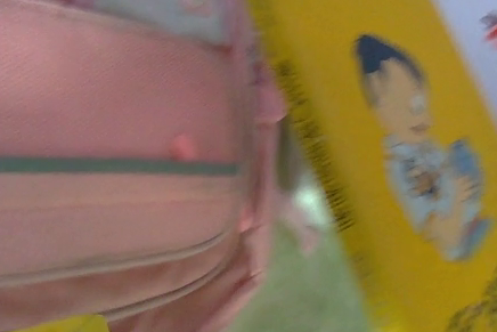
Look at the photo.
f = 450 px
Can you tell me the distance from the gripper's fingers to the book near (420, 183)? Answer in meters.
0.097
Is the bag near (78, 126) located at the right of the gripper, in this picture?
Nope
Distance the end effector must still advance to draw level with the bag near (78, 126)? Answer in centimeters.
15.4
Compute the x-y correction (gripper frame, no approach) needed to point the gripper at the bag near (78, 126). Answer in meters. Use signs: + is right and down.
-0.122, 0.025
